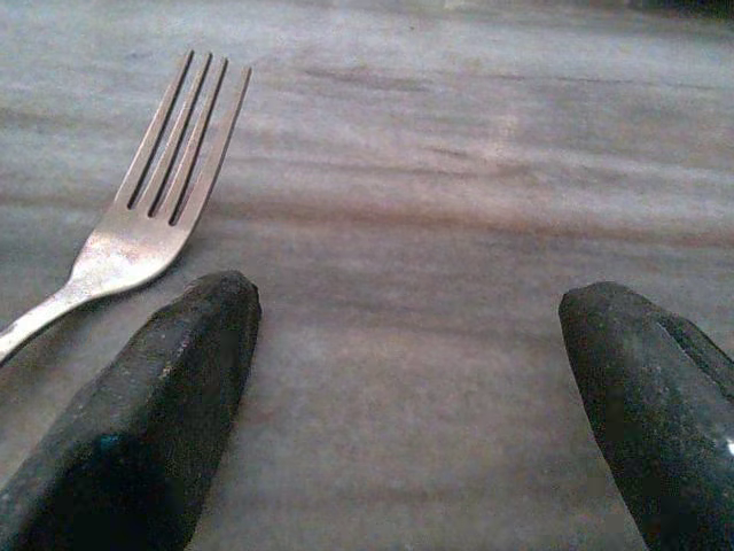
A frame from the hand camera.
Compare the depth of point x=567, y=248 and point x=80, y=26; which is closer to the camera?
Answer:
point x=567, y=248
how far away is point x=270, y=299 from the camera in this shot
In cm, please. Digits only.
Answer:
10.0
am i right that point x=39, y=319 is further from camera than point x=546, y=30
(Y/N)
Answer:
N
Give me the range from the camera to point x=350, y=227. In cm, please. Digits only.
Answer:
11.5
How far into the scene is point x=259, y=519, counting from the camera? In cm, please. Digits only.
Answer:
7.2
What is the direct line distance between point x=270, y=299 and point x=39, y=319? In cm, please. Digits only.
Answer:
4.3
